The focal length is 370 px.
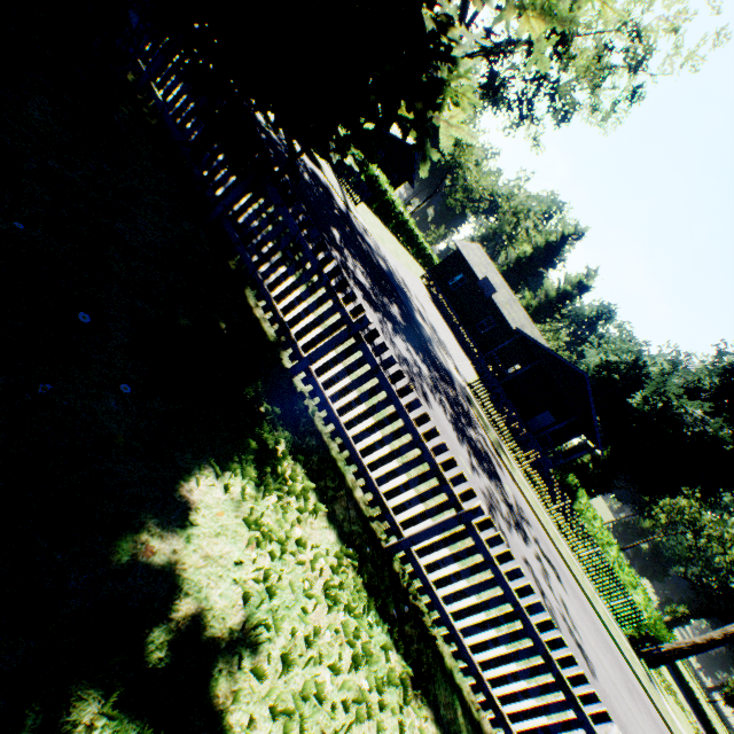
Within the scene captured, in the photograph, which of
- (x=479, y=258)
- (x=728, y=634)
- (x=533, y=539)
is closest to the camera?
(x=533, y=539)

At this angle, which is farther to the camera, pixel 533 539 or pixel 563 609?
pixel 533 539

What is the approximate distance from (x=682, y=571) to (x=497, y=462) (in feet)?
284

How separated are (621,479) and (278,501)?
317 ft

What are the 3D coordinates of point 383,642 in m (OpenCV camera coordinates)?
(0.16, 2.64, 3.51)

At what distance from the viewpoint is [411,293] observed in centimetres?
2227

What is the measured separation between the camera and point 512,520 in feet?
36.4

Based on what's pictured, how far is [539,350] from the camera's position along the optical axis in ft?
93.4

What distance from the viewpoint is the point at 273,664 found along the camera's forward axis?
8.18 ft

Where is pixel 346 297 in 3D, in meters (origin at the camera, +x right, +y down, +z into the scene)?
(-0.25, -0.86, 4.57)

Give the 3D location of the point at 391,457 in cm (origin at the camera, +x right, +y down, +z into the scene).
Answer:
(30, 109, 443)

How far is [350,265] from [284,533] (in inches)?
384

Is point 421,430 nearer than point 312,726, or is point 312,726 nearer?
point 312,726

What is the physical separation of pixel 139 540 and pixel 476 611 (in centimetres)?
366

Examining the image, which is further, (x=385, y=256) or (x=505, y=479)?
(x=385, y=256)

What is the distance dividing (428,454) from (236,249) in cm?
372

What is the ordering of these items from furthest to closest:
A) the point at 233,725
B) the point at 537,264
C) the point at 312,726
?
the point at 537,264
the point at 312,726
the point at 233,725

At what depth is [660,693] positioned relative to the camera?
1659 cm

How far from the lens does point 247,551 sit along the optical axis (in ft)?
9.21

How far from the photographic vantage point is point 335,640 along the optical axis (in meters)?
3.04

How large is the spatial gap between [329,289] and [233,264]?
5.16ft

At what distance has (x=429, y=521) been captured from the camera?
572cm

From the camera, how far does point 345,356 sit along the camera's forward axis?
4.59 metres
